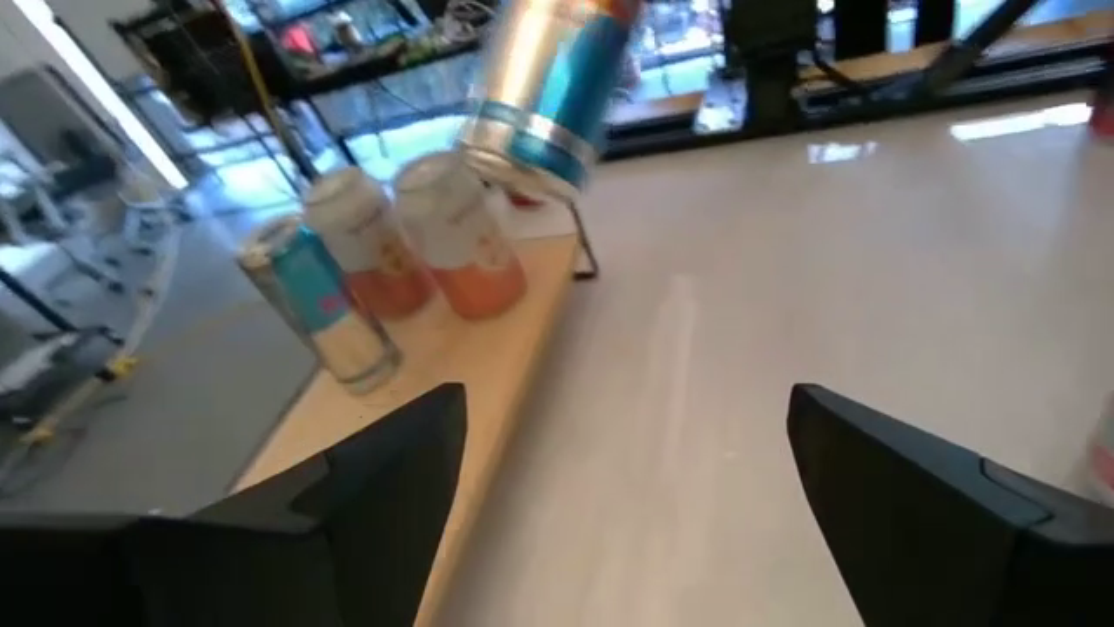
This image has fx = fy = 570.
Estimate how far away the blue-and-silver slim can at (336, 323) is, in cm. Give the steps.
Physical span ≈ 13.4 cm
Opposite edges: (261, 229), (382, 380)
Span in pixels = √((382 - 261)² + (380 - 229)²) = 193 px
Distance from the camera = focal length · physical span / span in pixels = 570 · 13.4 / 193 = 39.6 cm
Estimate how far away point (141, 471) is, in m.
1.829
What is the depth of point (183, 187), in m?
3.816
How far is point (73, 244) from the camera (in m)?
3.172
